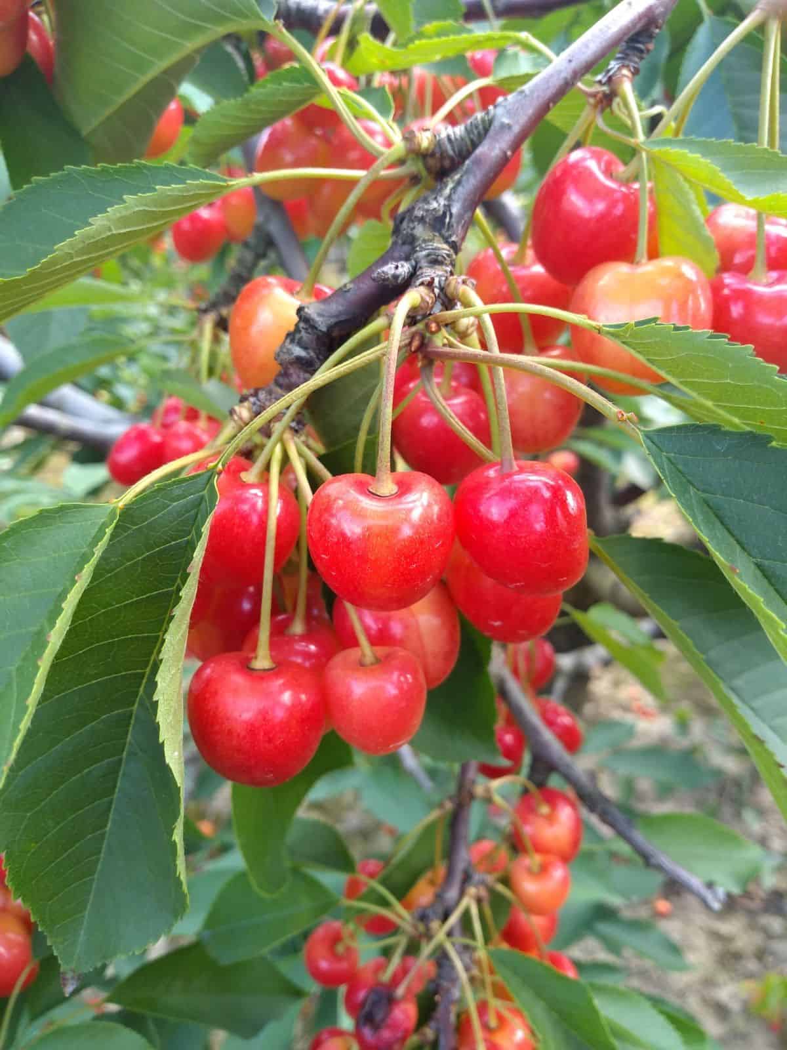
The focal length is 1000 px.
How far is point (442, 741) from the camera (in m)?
0.223
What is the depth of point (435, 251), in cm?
17.9
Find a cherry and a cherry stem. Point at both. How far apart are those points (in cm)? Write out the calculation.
Cherry: pixel (381, 539), depth: about 15.4 cm
Cherry stem: pixel (267, 568), depth: about 17.5 cm
Difference across the image: about 2.1 cm
Depth difference = 17.5 - 15.4 = 2.1 cm
Straight-line distance = sqrt(difference across the image^2 + depth difference^2) = sqrt(2.1^2 + 2.1^2) = 3.0 cm
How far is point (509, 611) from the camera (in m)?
0.185
